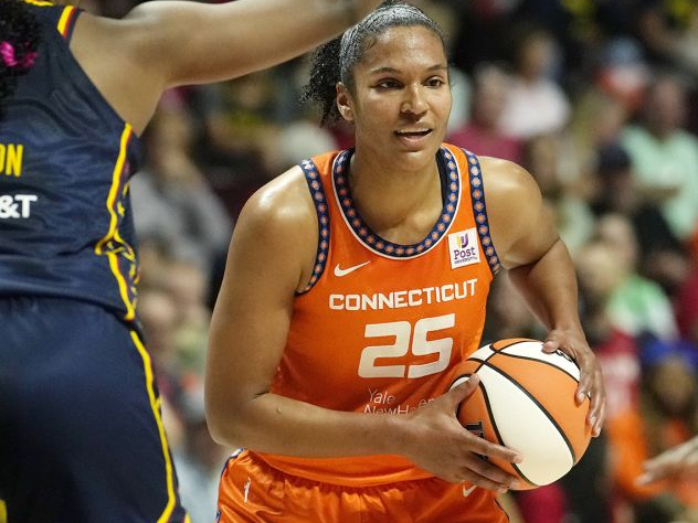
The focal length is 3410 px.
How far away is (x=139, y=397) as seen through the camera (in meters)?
5.65

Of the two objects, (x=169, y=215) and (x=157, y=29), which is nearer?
(x=157, y=29)

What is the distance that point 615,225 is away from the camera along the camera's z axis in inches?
724

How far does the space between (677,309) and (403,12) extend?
11527 millimetres

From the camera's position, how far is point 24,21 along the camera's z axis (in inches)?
230

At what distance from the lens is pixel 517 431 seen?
711 cm

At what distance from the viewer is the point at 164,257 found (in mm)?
16422

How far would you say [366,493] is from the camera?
779 cm

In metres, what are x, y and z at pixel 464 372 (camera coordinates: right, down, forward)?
(0.25, 0.24, 7.52)

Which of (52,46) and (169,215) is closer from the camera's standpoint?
(52,46)

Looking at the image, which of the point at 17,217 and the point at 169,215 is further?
the point at 169,215

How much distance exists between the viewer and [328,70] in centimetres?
807

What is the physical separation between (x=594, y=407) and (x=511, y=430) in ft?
1.07

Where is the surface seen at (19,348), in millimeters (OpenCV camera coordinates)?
(-529, 139, 5475)

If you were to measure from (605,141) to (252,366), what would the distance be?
509 inches

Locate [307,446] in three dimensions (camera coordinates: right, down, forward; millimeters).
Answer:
(-89, 397, 7333)

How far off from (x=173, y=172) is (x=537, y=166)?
7.97ft

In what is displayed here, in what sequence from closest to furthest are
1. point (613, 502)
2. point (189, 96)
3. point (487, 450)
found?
point (487, 450) → point (613, 502) → point (189, 96)

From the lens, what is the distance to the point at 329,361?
771 centimetres

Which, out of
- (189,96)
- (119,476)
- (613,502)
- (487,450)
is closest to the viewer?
(119,476)

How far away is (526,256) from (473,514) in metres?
0.68

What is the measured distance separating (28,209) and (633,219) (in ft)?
46.2

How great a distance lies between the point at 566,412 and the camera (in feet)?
23.7
